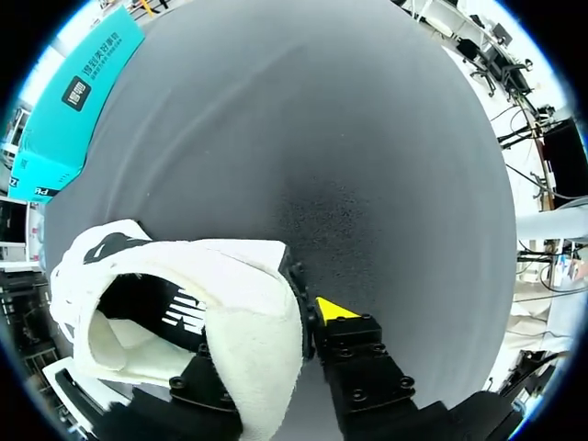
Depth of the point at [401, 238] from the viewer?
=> 0.148 m.
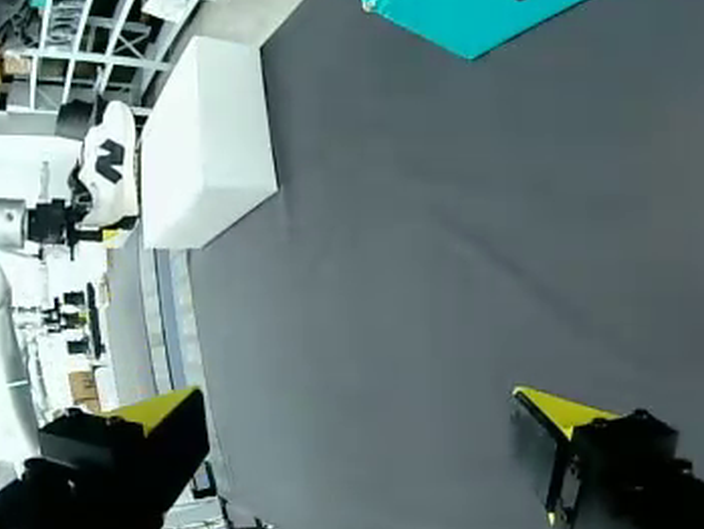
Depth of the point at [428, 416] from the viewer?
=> 0.479 m.
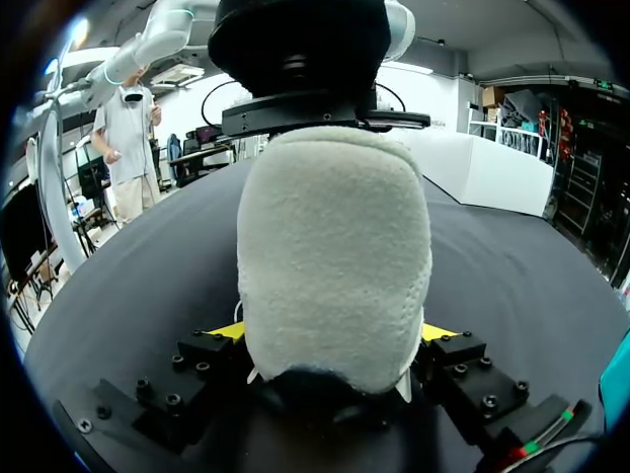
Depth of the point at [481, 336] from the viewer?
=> 0.108 m.
